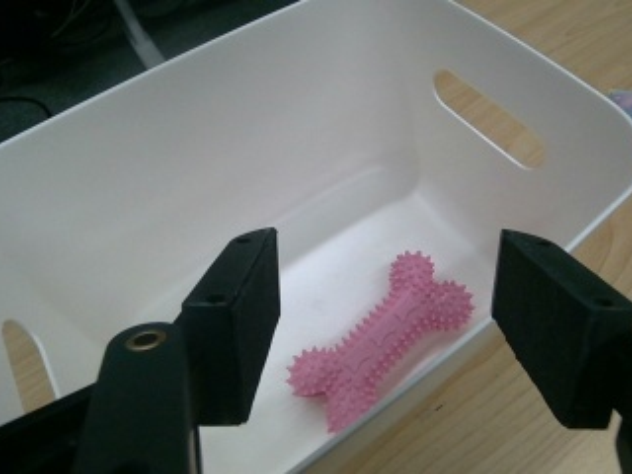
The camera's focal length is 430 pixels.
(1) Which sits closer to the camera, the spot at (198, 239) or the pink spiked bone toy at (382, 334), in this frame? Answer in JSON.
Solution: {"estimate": "pink spiked bone toy at (382, 334)"}
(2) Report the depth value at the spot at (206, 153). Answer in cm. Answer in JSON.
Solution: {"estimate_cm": 26.0}
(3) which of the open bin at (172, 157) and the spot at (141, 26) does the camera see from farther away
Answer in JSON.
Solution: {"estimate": "spot at (141, 26)"}
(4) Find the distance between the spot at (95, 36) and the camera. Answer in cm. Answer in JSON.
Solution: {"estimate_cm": 163.2}
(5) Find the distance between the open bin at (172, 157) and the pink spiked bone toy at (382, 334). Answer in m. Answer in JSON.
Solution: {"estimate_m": 0.157}
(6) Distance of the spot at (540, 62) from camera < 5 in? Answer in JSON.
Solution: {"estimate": false}
